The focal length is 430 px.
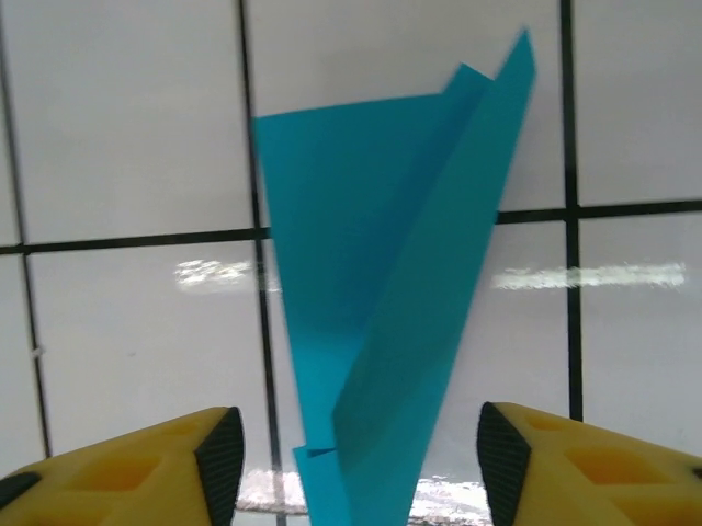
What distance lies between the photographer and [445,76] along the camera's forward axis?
0.432 feet

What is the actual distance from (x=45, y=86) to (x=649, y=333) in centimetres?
22.3

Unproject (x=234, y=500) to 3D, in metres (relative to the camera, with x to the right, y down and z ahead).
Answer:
(-0.024, 0.049, 0.090)

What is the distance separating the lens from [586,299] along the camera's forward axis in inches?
5.09

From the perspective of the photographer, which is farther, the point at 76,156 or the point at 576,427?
the point at 76,156

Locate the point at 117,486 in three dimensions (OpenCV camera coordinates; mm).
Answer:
(-38, 35, 69)

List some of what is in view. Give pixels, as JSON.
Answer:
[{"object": "paper", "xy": [383, 306]}]

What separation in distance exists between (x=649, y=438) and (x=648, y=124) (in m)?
0.09

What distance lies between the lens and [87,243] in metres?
0.16

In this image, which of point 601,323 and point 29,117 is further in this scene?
point 29,117

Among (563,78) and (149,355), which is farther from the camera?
(149,355)

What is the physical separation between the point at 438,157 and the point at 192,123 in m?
0.09

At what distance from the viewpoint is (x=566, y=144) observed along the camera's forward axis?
127 millimetres

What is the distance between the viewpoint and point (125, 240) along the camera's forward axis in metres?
0.16

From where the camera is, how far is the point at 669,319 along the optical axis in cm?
12.5

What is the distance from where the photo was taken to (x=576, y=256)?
129mm

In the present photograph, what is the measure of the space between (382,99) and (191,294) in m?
0.09

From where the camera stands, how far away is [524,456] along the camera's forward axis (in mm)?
69
